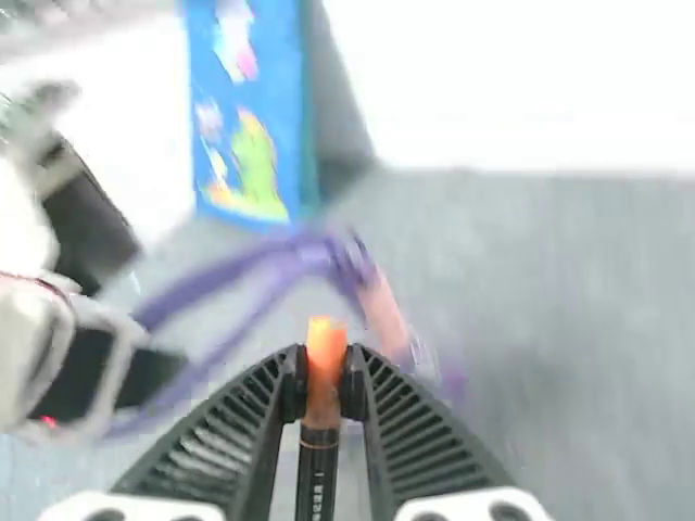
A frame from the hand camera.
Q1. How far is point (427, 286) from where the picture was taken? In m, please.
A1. I'd estimate 0.430 meters.

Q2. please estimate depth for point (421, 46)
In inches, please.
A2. Close to 19.3 inches.

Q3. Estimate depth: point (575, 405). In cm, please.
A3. 31.3 centimeters or so.

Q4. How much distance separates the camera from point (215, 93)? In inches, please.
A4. Its depth is about 23.2 inches.

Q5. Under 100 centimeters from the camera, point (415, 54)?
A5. Yes.

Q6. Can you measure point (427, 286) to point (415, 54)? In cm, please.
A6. Best guess: 24.3 centimeters.

